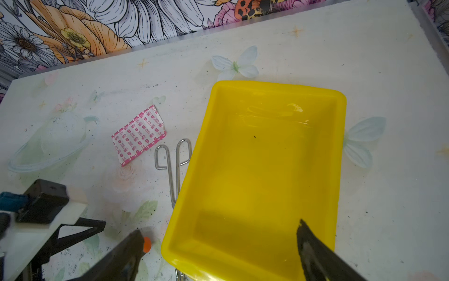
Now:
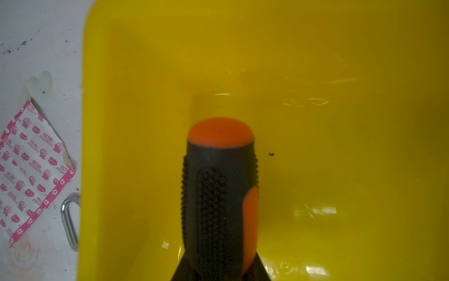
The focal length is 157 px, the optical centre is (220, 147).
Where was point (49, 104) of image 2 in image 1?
[161, 107]
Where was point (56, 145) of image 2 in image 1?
[160, 123]
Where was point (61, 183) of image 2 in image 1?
[157, 139]
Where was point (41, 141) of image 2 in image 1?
[153, 121]
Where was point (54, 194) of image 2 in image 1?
[152, 144]
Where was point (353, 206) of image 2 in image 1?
[280, 150]
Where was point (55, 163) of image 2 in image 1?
[157, 130]
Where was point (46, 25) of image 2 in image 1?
[169, 80]
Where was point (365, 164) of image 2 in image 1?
[284, 136]
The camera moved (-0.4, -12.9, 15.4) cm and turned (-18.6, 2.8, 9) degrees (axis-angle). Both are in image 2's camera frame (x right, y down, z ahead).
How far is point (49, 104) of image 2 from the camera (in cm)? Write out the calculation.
Match in image 1: (161, 107)
Lens distortion: small
With the camera's turn undone = (161, 107) rotated by (18.6, -2.8, -9) degrees = (132, 57)
Shift in x = 132 − 49 = 83 px
Pixels from centre = 132 − 220 = -88 px
Depth = (focal length × move right − pixels from centre × move ahead) ÷ shift = (157 × (-0.4) − (-88) × 15.4) ÷ 83 = (-62.8 − (-1355.2)) ÷ 83 = 1292.4 ÷ 83 = 15.6 cm
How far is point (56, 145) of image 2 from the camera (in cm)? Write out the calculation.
Match in image 1: (160, 123)
Lens distortion: small
With the camera's turn undone = (160, 123) rotated by (18.6, -2.8, -9) degrees = (137, 77)
Shift in x = 137 − 56 = 81 px
Pixels from centre = 137 − 220 = -83 px
Depth = (focal length × move right − pixels from centre × move ahead) ÷ shift = (157 × (-0.4) − (-83) × 15.4) ÷ 81 = (-62.8 − (-1278.2)) ÷ 81 = 1215.4 ÷ 81 = 15.0 cm
